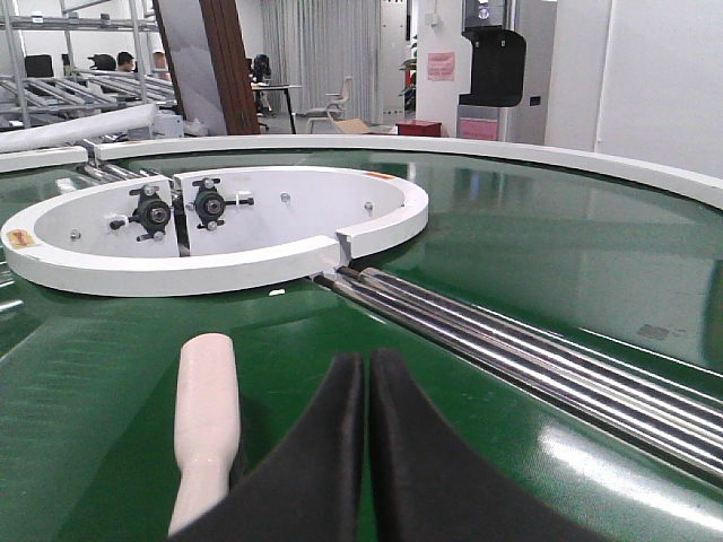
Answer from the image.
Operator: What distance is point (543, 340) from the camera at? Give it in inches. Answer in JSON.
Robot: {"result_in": 20.7}
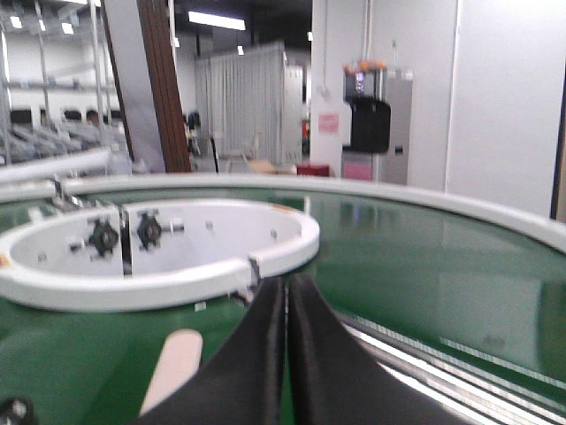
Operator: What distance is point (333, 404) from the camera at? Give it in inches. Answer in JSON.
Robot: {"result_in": 2.4}
